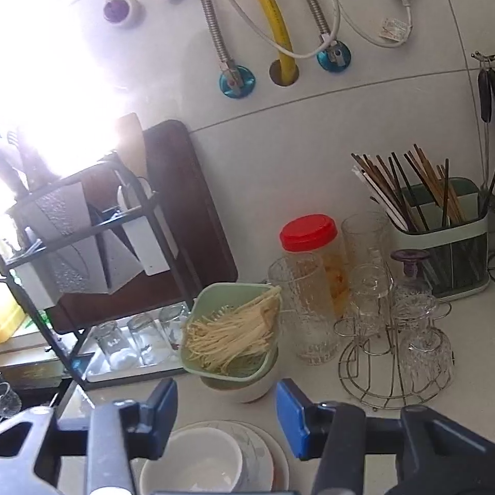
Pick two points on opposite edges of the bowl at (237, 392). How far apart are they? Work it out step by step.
Physical size ≈ 9.4 cm
Opposite edges: (215, 393), (280, 371)
Apparent size = √((280 − 215)² + (393 − 371)²) = 69 px
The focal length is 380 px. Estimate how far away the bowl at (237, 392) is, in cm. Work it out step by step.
Distance from the camera = focal length × physical size ÷ apparent size = 380 × 9.4 ÷ 69 = 51.8 cm
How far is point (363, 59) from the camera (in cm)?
48.4
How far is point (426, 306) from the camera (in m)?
0.394
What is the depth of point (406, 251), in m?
0.504
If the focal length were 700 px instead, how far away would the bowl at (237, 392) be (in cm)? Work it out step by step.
Distance from the camera = focal length × physical size ÷ apparent size = 700 × 9.4 ÷ 69 = 95.4 cm
